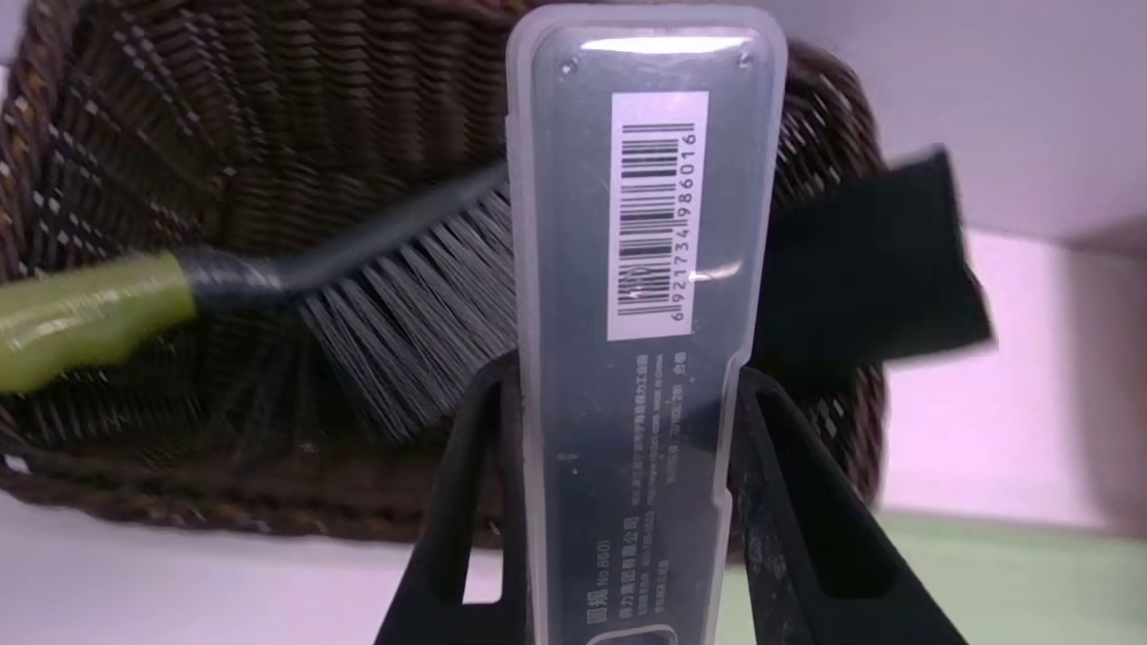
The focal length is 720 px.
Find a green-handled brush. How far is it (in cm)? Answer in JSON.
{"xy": [60, 323], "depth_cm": 20.6}
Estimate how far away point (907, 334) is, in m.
0.223
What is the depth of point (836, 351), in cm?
23.7
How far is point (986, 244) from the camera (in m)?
0.410
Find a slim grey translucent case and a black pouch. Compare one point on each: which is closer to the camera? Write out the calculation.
Slim grey translucent case: at (645, 335), depth ≈ 12.5 cm
Black pouch: at (860, 277), depth ≈ 23.1 cm
Compare the depths: 12.5 < 23.1
Closer to the camera: slim grey translucent case
